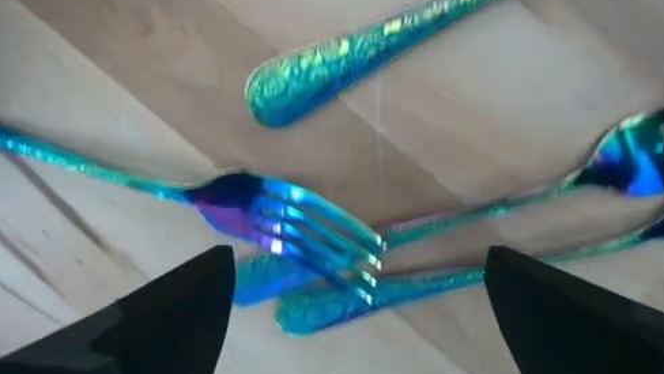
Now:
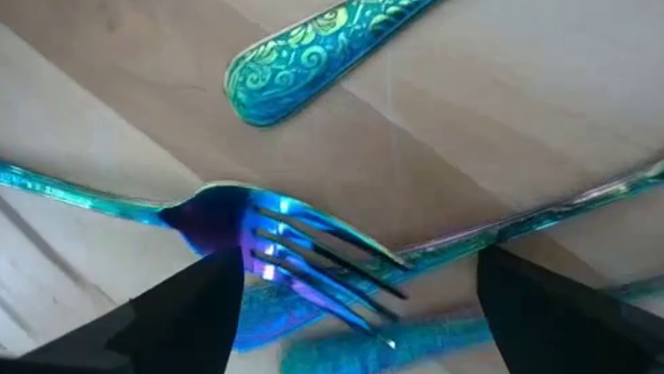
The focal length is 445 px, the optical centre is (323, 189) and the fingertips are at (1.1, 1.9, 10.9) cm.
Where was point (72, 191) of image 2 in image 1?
[101, 169]
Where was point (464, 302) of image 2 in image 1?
[428, 266]
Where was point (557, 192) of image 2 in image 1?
[496, 190]
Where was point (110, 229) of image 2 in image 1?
[135, 202]
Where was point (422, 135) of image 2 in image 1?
[400, 143]
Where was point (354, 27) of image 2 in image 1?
[354, 56]
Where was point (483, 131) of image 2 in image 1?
[446, 143]
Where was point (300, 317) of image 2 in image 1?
[294, 279]
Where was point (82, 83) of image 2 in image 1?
[116, 79]
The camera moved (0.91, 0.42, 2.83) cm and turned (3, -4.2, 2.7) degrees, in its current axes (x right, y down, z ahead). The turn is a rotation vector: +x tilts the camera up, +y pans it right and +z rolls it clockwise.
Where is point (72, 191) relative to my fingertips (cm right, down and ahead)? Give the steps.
Match in image 1: (101, 169)
Lens distortion: small
Without the rotation = (101, 169) rotated by (-3, 4.2, -2.7) degrees = (140, 202)
Disparity in x = 140 - 72 = 68 px
Pixels from centre = 140 - 323 = -183 px
Depth = (focal length * move right - pixels from centre * move ahead) / disparity = (445 * 0.91 - (-183) * 2.83) / 68 = (404.95 - (-517.89)) / 68 = 922.84 / 68 = 13.6 cm
Right of the camera = (x - centre x) * depth / focal length = (72 - 323) * 13.6 / 445 = -7.7 cm
Down from the camera = (y - centre y) * depth / focal length = (191 - 189) * 13.6 / 445 = 0.1 cm
From the fingertips = (right, down, depth) - fingertips = (-7.7, 0.1, 13.6) - (1.1, 1.9, 10.9) = (-8.8, -1.8, 2.7) cm
Between the fingers? no
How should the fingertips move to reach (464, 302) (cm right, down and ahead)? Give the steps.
Match in image 1: (428, 266)
Lens distortion: small, but the point shifts too little to triangulate reliably
Estimated depth ≈ 10.5 cm
Right of the camera = (x - centre x) * depth / focal length = (464 - 323) * 10.5 / 445 = 3.3 cm
Down from the camera = (y - centre y) * depth / focal length = (302 - 189) * 10.5 / 445 = 2.7 cm
From the fingertips = (right, down, depth) - fingertips = (3.3, 2.7, 10.5) - (1.1, 1.9, 10.9) = (2.2, 0.8, -0.4) cm
Between the fingers? maybe
